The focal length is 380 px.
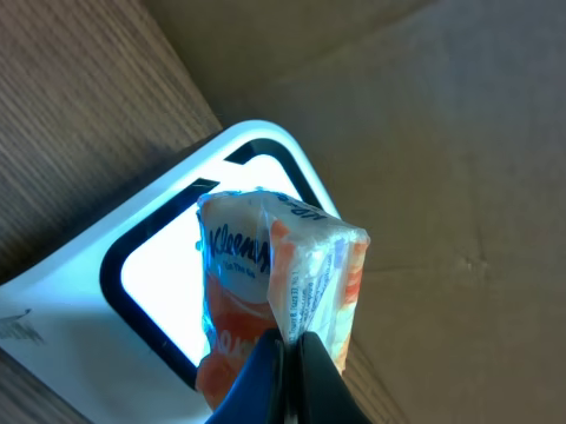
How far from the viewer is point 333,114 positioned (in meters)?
0.209

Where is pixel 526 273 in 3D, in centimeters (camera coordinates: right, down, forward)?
(13.6, 3.5, 20.7)

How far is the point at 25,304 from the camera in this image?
0.381 feet

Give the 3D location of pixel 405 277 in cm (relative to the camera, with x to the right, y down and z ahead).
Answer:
(8.2, 4.4, 25.5)

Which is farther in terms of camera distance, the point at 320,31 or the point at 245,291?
the point at 320,31

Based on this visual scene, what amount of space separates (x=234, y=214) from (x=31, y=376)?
12.4cm

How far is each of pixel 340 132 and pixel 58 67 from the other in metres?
0.143

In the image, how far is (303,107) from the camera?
0.705 ft

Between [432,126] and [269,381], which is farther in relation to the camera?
[432,126]

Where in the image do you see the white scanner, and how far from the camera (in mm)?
(51, 299), 117 mm

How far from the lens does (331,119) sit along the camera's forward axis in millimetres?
211

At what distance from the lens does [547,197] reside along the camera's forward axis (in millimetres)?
178

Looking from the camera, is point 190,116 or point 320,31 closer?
point 320,31

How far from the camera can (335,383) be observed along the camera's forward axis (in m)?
0.066

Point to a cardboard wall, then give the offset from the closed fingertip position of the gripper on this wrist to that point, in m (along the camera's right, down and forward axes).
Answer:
(511, 153), offset (0.104, -0.062, 0.080)

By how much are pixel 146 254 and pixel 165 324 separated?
25mm

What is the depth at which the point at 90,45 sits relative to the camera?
0.635 feet

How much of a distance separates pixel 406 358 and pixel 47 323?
0.267 meters

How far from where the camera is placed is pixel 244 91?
0.228 meters

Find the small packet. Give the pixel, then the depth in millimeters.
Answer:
[274, 265], 88 millimeters
